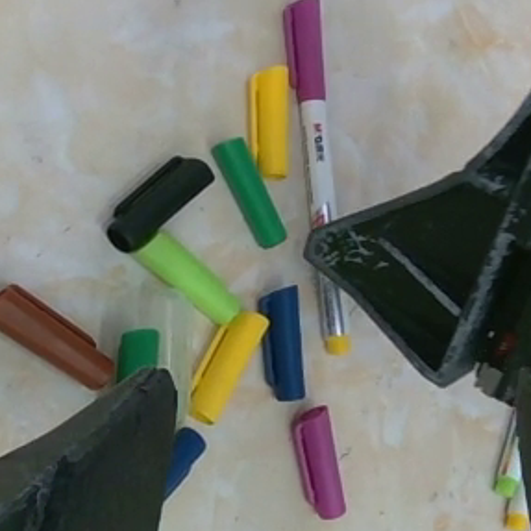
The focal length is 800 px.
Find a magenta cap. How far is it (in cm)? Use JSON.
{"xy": [317, 463], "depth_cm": 29.8}
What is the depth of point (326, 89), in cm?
33.1
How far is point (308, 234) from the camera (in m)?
0.316
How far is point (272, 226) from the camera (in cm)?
29.1
